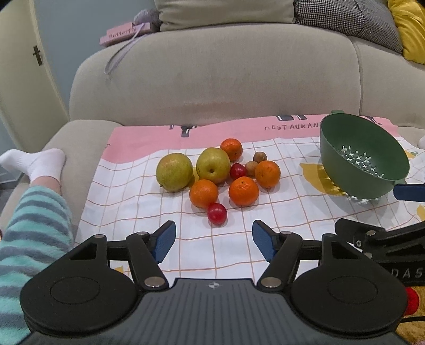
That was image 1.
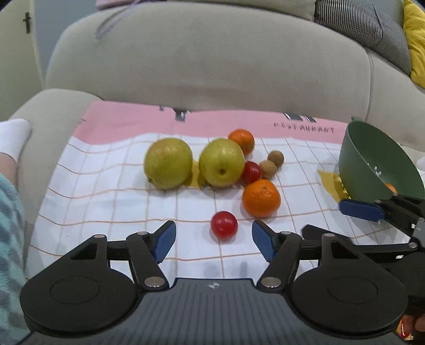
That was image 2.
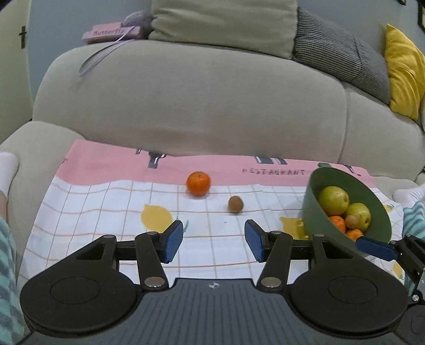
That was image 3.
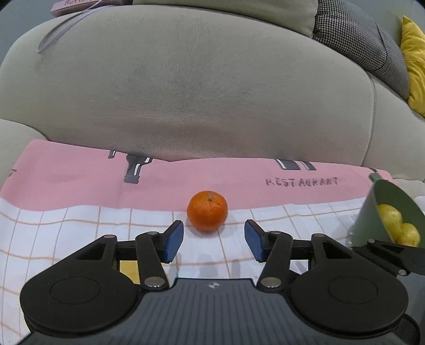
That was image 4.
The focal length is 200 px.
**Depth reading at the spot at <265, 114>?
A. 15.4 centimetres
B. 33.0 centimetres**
B.

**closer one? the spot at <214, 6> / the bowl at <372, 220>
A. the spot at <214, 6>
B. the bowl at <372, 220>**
B.

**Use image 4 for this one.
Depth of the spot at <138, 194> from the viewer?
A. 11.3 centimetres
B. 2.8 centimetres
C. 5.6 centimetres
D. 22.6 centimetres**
D.

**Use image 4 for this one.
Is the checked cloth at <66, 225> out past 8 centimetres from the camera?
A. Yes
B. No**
A.

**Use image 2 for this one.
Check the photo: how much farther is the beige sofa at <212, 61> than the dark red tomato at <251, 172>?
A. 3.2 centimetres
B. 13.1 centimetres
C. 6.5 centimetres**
B.

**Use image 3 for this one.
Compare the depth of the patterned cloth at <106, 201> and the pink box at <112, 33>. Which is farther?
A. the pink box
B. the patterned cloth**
A.

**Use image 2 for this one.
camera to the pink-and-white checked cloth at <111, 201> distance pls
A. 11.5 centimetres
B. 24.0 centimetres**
B.

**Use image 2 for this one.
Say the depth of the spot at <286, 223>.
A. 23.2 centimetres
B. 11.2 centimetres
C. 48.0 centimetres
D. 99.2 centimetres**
A.

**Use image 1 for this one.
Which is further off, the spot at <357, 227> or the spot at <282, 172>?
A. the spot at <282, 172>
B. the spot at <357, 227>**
A.

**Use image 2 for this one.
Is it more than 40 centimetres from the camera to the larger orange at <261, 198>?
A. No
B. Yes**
A.

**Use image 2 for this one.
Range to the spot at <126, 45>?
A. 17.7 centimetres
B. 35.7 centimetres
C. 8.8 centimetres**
B.

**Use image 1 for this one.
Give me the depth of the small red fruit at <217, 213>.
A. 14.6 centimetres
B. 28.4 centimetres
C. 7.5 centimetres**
B.

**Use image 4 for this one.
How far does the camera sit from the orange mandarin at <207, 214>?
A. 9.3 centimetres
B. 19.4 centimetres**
B.

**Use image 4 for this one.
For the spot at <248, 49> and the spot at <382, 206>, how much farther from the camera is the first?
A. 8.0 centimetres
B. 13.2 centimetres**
A.

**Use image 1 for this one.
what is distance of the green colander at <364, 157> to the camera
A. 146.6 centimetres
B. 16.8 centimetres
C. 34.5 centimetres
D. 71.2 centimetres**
C.

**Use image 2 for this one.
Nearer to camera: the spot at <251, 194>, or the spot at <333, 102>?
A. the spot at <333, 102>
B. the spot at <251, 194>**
B.

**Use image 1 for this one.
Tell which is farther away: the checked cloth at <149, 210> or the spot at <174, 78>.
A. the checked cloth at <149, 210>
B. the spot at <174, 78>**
B.

